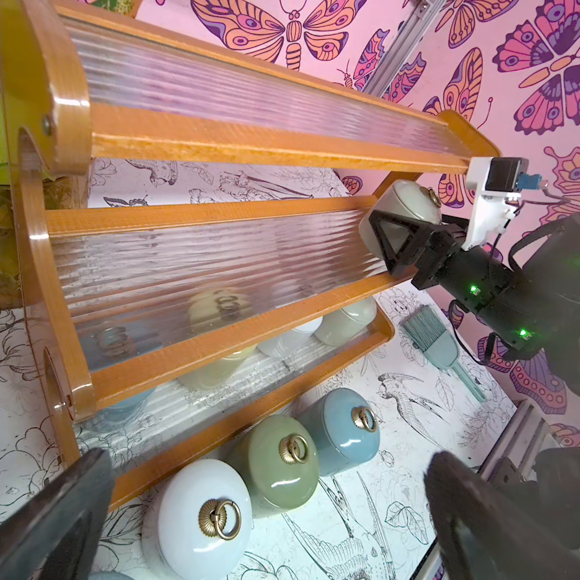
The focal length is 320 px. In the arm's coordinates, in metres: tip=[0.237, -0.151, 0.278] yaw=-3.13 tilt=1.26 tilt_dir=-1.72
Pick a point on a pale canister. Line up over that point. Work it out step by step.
Pale canister: pixel (411, 201)
Going straight down, the gripper lands at: (131, 559)
Offset right in the image ≈ 0.198 m
Offset up in the image ≈ 0.300 m
Image right, in the arm's axes = (cos(yaw), sin(yaw)) = (cos(-3.13), sin(-3.13)) = (-1.000, -0.012)
Image up, in the arm's axes = (-sin(yaw), cos(yaw)) = (0.012, -1.000)
Move = offset right × image right + offset up × image up = 0.198 × (-1.000, -0.012) + 0.300 × (0.012, -1.000) = (-0.194, -0.302) m
Target = tip + move = (0.237, -0.151) + (-0.194, -0.302) = (0.043, -0.453) m
Length of the move = √((-0.194)² + (-0.302)²) = 0.359 m
Lined up already (within 0.02 m)? 0.359 ≥ 0.02, so no
